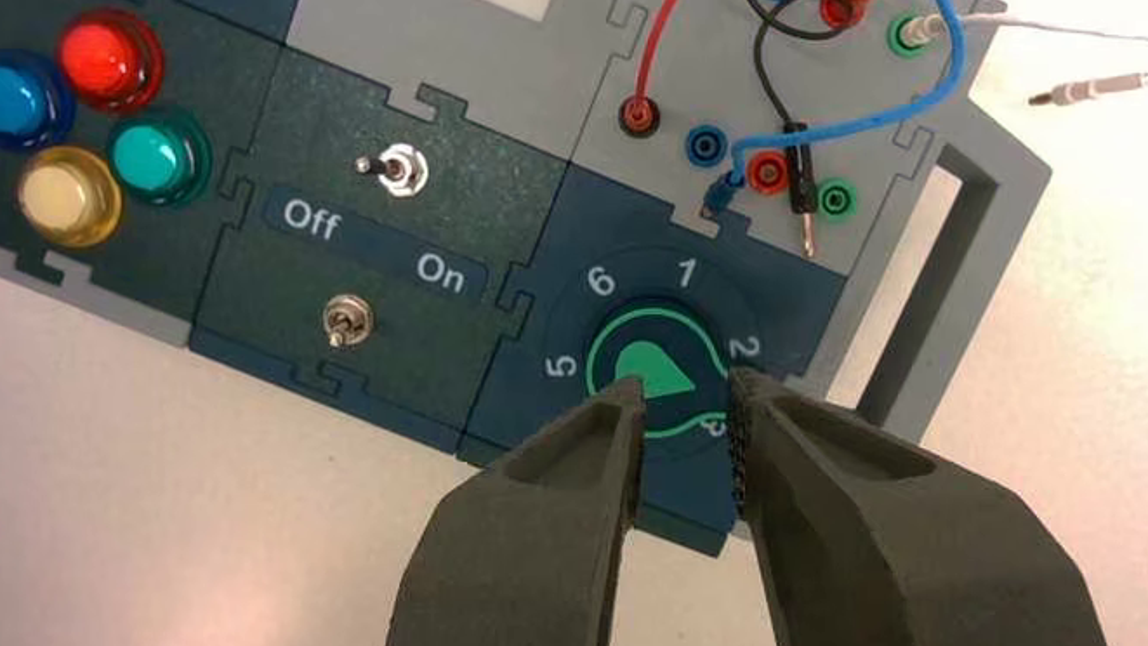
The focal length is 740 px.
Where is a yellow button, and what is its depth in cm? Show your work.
Location: (66, 184)
Edges: (69, 146), (69, 245)
Apparent size = 245 - 146 = 99 px
Actual size ≈ 3.3 cm
Depth = focal length · actual size / apparent size = 740 · 3.3 / 99 = 24.7 cm
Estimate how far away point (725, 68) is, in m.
0.24
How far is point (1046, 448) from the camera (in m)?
0.33
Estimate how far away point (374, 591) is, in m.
0.35
